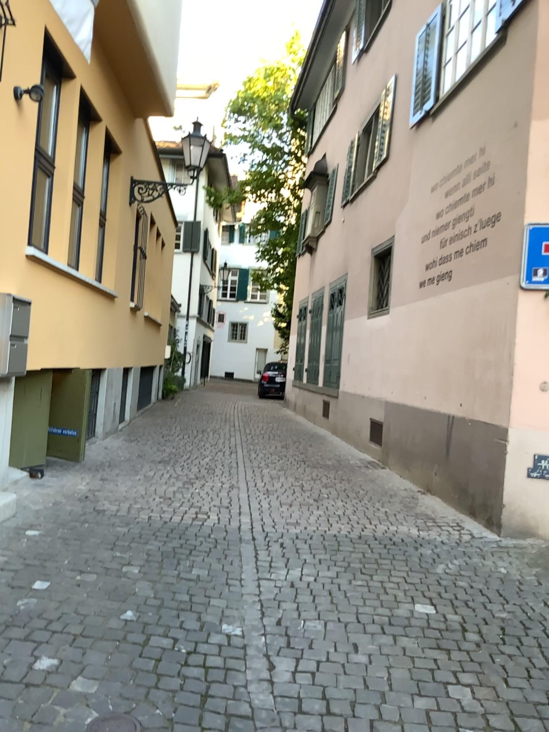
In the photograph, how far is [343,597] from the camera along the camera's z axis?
3576mm

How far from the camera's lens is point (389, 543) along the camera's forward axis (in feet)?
15.2

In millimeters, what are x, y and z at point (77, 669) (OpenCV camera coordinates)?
(-804, 1275, 2490)

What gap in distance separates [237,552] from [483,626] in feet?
5.46

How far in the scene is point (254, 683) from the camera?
2.59m

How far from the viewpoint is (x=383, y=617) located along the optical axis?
3322 mm

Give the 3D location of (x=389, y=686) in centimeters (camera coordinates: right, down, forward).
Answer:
(51, 144, 266)

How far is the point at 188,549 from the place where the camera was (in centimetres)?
416

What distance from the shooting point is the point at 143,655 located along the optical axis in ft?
8.86

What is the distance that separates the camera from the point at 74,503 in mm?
4969

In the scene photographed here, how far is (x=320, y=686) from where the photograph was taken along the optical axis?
8.62ft

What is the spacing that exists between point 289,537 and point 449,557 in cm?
118

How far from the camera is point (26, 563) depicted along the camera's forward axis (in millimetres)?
3576

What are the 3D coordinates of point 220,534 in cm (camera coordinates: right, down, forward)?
(-40, 131, 452)
